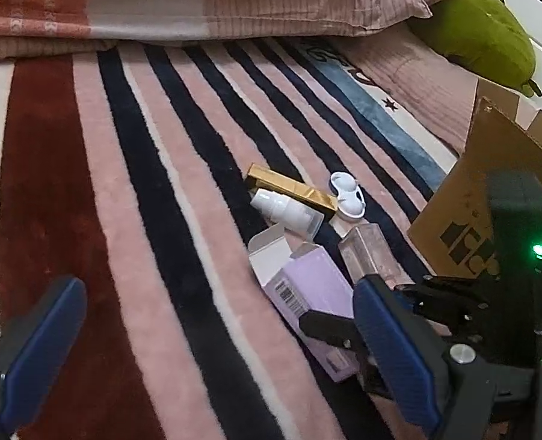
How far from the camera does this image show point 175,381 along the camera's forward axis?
0.190m

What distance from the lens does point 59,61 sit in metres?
0.355

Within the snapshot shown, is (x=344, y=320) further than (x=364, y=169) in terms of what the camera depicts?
No

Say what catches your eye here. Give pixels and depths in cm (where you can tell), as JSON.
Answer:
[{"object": "purple carton", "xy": [306, 293], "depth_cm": 23.8}, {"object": "gold bar", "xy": [289, 184], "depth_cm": 32.9}, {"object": "white dropper bottle", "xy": [285, 213]}, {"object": "cardboard box", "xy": [464, 200], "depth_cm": 30.9}, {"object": "clear tube", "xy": [366, 256]}]

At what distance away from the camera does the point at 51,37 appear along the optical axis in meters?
0.338

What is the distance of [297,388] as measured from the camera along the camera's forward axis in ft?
0.715

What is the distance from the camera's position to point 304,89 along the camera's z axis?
1.722ft

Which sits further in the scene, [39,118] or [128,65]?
[128,65]

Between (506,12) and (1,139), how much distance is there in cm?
100.2

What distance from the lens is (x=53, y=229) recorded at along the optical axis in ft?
0.720

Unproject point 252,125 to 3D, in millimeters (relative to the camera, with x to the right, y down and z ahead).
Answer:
(-19, -105, 405)

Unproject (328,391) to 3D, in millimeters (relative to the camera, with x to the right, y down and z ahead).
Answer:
(40, 113, 224)

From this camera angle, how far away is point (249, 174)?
1.047ft

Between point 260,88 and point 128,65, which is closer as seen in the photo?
point 128,65

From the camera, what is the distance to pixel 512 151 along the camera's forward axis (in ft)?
0.792

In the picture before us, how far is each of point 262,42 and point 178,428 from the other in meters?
0.621

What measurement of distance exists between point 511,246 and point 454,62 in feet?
2.610

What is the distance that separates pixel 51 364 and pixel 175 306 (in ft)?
0.469
